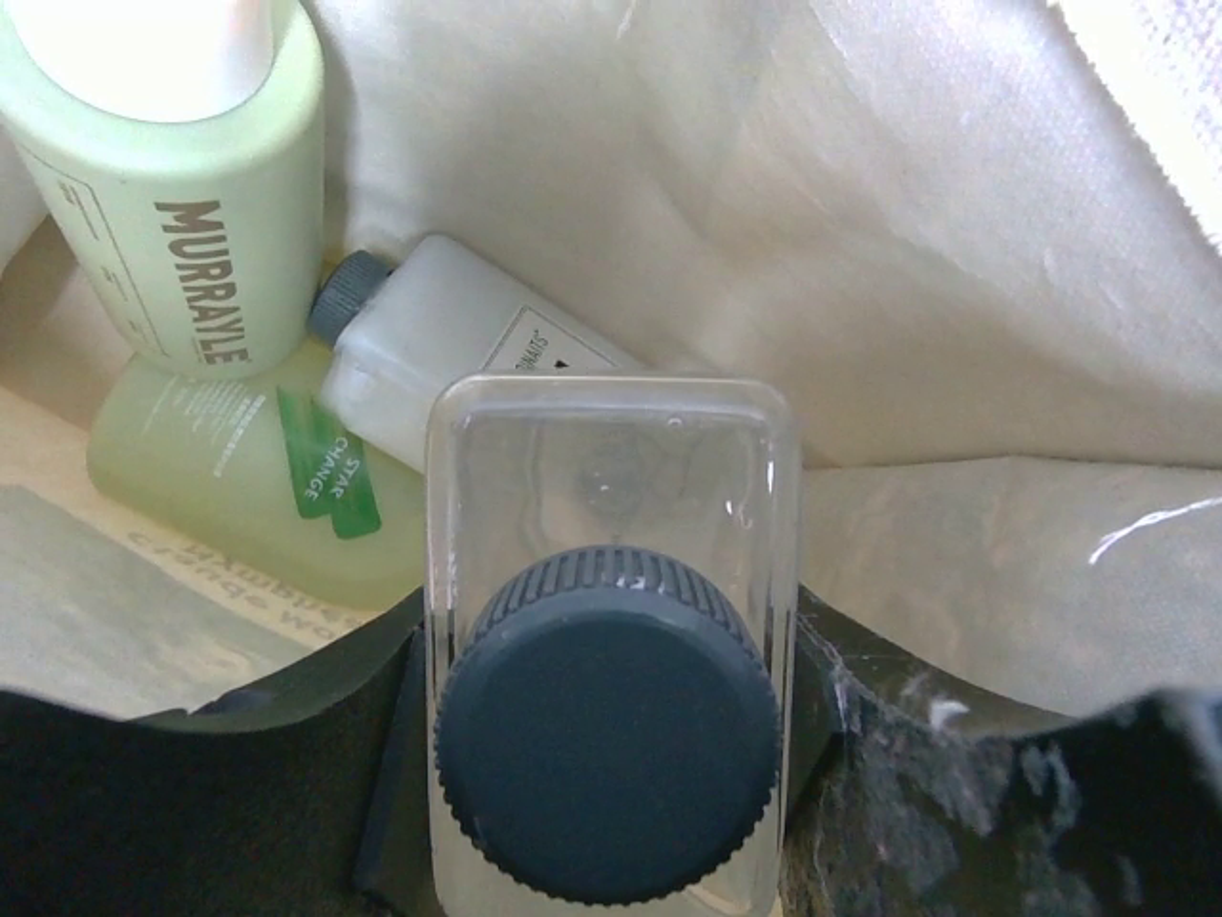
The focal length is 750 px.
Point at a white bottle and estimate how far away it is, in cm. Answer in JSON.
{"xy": [413, 329], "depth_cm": 24.7}
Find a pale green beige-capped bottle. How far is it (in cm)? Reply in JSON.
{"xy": [163, 123], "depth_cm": 15.3}
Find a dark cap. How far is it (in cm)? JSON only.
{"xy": [608, 717], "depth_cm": 8.0}
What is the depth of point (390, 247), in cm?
26.4
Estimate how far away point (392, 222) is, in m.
0.252
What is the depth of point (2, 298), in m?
0.275
